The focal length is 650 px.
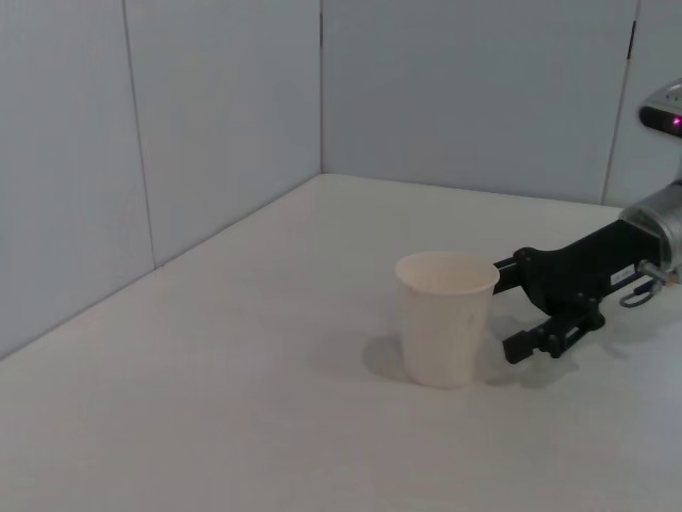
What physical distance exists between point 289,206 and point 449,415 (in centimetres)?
43.8

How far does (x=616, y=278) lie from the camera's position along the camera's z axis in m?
0.455

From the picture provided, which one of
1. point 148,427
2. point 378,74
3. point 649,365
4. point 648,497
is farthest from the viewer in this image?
point 378,74

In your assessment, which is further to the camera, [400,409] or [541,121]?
[541,121]

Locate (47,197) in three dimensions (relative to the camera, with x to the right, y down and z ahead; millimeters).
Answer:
(-215, -46, 493)

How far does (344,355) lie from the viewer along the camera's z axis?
1.630 feet

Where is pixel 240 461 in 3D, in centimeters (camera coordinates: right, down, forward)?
(-5.6, 12.0, 38.8)

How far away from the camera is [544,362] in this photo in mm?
495

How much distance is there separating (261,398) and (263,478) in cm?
7.7

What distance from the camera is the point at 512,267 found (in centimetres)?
47.1

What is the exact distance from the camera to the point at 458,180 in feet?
2.861

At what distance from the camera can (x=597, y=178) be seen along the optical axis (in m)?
0.808

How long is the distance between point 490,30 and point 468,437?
1.776ft

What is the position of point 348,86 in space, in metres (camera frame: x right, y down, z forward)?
(0.020, -0.229, 0.867)

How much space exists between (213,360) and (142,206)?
0.600ft

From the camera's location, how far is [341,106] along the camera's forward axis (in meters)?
0.881

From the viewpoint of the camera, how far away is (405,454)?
15.57 inches

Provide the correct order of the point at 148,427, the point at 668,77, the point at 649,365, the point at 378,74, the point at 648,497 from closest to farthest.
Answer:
the point at 648,497 < the point at 148,427 < the point at 649,365 < the point at 668,77 < the point at 378,74

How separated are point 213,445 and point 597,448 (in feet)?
0.775

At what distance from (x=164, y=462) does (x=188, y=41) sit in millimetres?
392

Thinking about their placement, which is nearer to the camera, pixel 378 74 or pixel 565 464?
pixel 565 464

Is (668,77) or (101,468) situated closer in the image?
(101,468)

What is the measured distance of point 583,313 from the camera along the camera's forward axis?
44.3 cm
